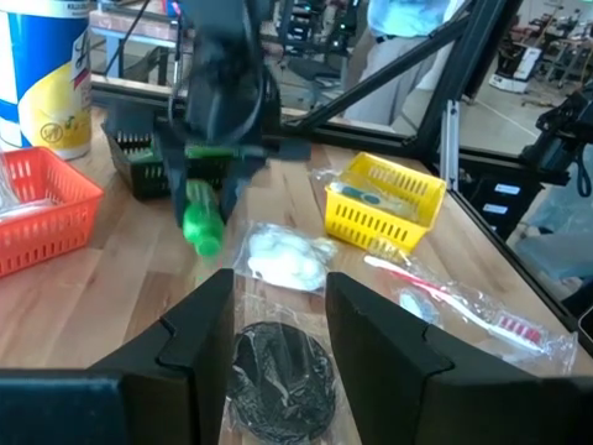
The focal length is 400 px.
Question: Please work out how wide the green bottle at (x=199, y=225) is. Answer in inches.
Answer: 1.4 inches.

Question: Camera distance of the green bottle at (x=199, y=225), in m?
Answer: 0.356 meters.

